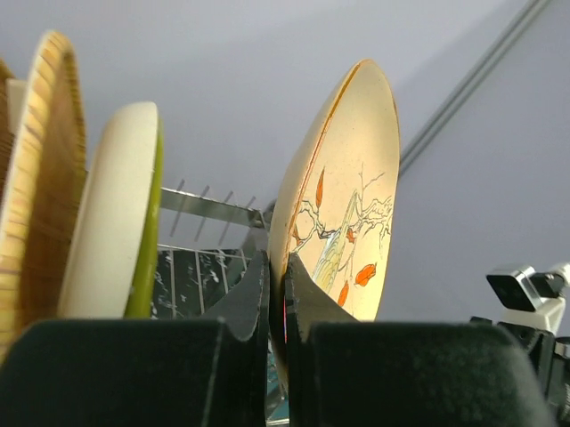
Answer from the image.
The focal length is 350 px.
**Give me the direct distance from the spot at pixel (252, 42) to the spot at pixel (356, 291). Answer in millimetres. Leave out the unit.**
428

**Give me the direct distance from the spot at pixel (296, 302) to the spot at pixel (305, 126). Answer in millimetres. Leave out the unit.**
648

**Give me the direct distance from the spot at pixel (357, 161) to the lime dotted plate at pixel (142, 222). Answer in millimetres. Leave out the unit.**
134

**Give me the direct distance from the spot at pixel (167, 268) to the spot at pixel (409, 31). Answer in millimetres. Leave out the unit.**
686

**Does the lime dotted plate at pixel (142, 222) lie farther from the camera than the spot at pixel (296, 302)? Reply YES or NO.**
YES

